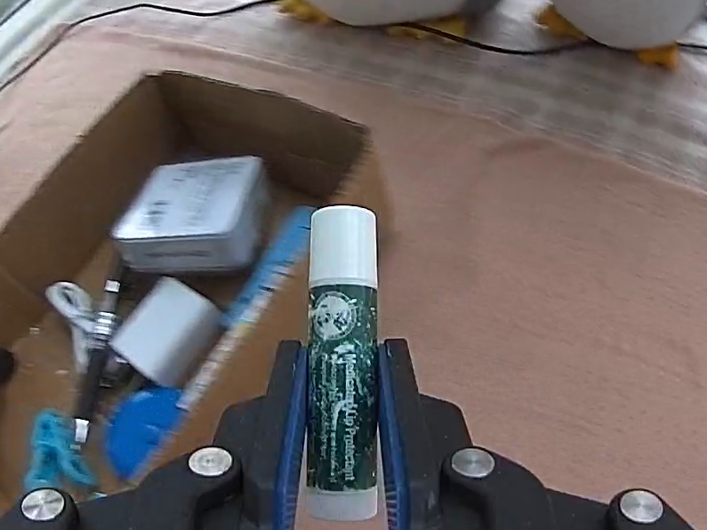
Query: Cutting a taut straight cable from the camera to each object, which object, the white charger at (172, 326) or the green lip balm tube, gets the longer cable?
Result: the white charger
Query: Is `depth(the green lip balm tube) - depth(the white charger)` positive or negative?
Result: negative
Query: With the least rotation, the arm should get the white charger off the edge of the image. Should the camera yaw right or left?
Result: right
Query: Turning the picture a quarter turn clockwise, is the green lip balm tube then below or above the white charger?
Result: below
